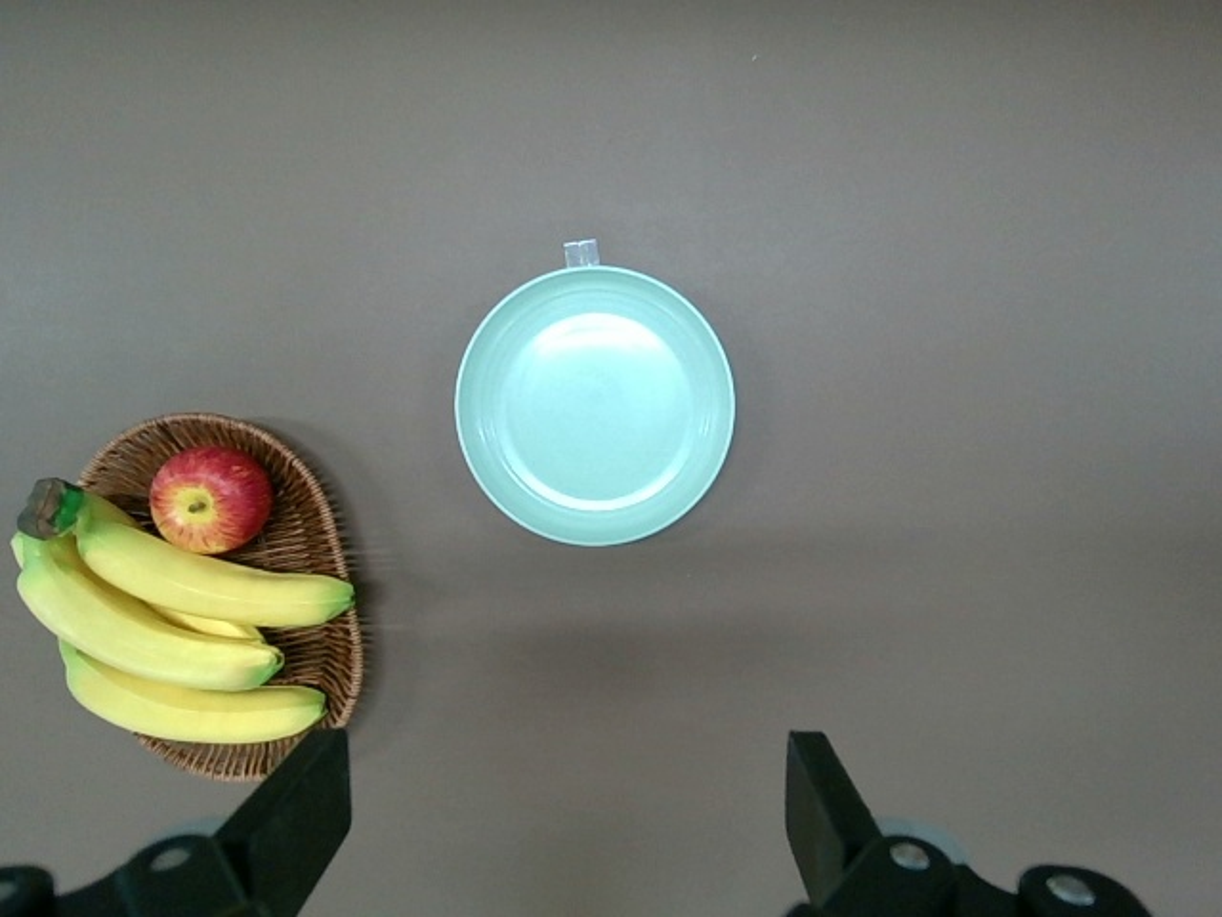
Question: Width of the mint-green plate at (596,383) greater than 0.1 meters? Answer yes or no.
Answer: yes

